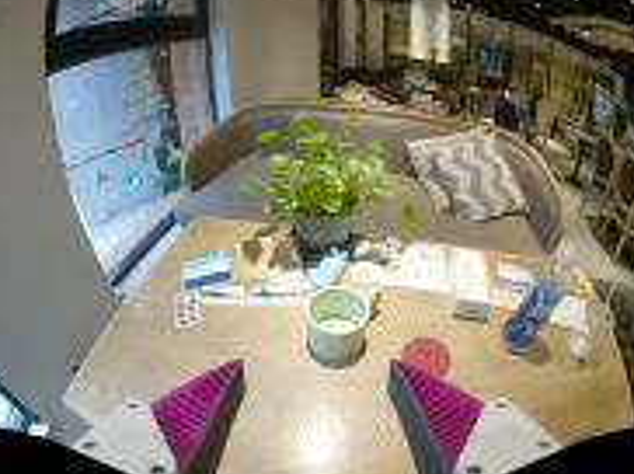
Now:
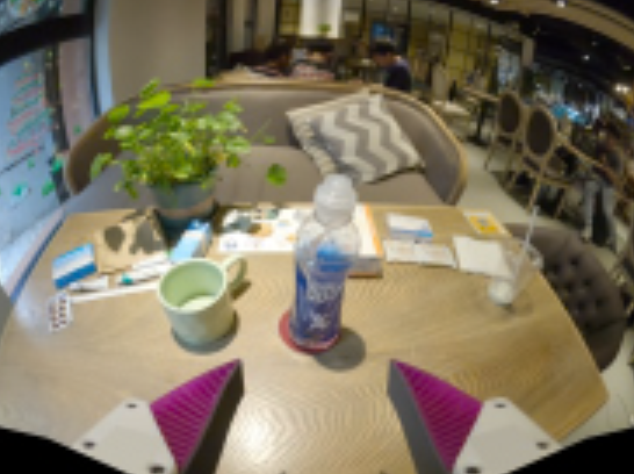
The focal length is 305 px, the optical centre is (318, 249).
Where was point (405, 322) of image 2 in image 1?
[501, 363]
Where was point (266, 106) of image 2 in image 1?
[386, 133]
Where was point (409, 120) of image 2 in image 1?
[518, 162]
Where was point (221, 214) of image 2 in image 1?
[354, 243]
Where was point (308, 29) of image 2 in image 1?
[418, 52]
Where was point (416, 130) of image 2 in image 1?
[524, 174]
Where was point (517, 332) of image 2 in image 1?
[583, 383]
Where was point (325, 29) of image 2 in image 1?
[434, 53]
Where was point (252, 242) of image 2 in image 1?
[382, 274]
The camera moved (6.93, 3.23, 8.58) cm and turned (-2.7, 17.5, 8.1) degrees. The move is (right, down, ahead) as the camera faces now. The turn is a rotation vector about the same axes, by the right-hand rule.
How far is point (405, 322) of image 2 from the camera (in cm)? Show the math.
Match in image 1: (501, 363)
Lens distortion: too large to triangulate
Estimated depth ≈ 46.5 cm
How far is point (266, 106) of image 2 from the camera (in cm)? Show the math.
Match in image 1: (386, 133)
Lens distortion: too large to triangulate
Estimated depth ≈ 140.0 cm
